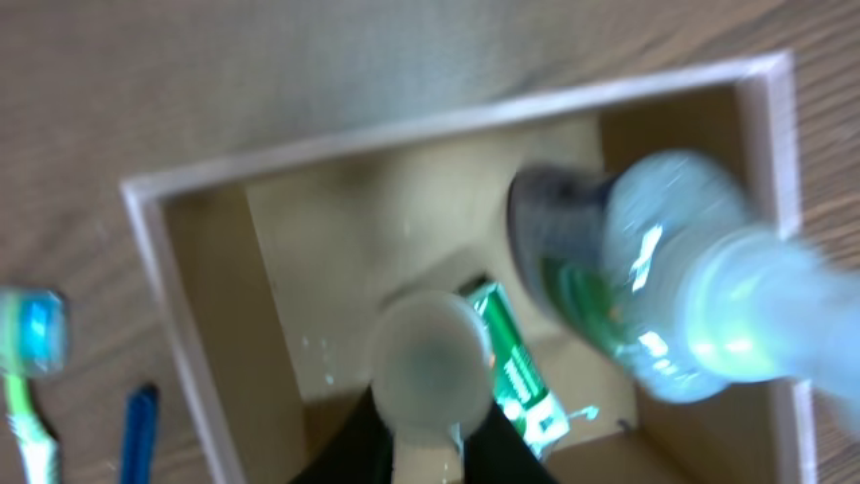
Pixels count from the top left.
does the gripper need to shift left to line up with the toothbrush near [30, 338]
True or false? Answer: true
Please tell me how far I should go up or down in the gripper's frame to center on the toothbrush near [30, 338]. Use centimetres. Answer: down 5 centimetres
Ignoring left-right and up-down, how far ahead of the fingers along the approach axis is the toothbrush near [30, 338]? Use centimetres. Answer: 9 centimetres
